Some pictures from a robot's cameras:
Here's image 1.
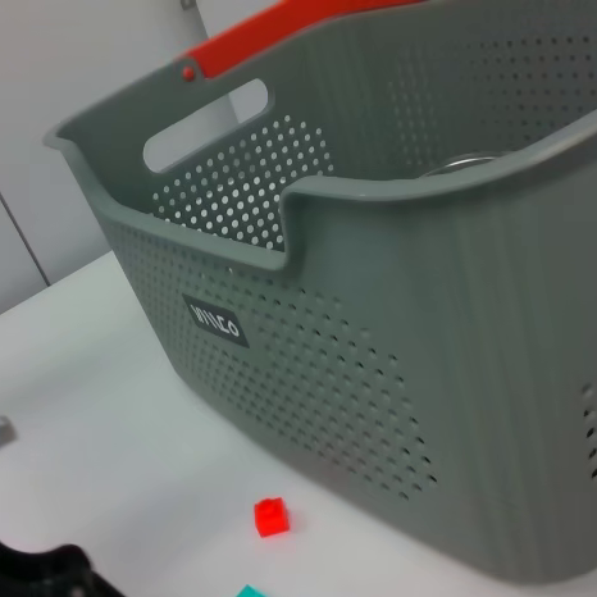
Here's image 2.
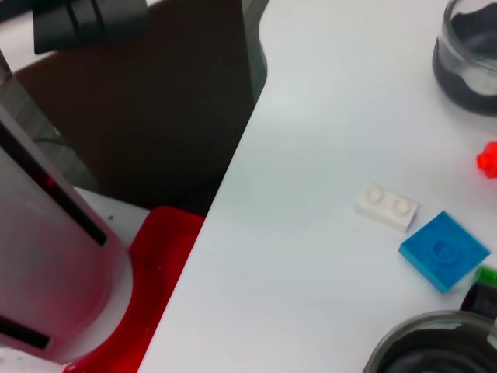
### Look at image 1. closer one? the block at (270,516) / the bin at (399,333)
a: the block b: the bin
b

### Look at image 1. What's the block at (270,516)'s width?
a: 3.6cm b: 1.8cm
b

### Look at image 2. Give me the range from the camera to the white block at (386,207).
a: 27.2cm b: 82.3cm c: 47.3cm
a

